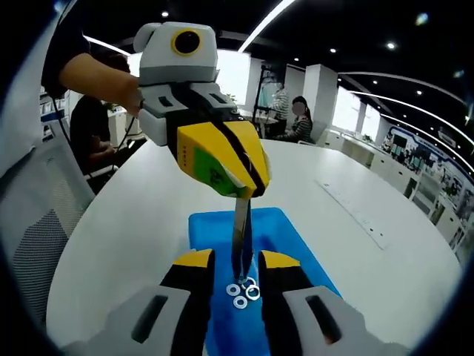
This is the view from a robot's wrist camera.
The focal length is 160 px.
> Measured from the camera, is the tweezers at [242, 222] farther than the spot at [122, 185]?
no
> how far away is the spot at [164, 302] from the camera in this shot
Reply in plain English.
The range from the camera to the spot at [164, 302] is 2.0 inches.
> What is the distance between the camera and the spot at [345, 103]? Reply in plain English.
Relative to the camera, the spot at [345, 103] sits at a depth of 156.0 inches.
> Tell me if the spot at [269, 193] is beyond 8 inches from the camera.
yes
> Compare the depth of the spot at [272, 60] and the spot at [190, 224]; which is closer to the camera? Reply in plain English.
Comparing the spot at [272, 60] with the spot at [190, 224], the nearer to the camera is the spot at [190, 224].
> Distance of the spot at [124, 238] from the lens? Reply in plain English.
Along the camera's viewing axis, the spot at [124, 238] is 6.9 inches out.
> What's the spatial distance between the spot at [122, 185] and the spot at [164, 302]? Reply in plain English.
The spot at [164, 302] lies at a distance from the spot at [122, 185] of about 12.9 inches.
